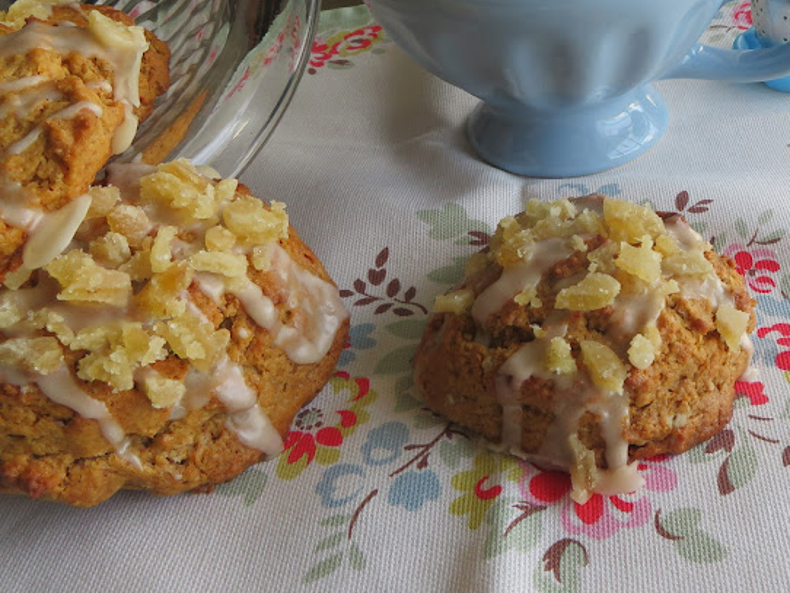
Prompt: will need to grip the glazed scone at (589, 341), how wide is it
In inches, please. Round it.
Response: 3 in

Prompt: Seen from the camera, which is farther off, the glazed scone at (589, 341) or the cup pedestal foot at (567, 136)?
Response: the cup pedestal foot

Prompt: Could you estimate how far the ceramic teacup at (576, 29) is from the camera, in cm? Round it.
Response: 36 cm

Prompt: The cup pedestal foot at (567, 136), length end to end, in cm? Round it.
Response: 6 cm

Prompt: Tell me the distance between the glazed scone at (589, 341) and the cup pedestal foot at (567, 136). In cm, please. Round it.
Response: 10 cm

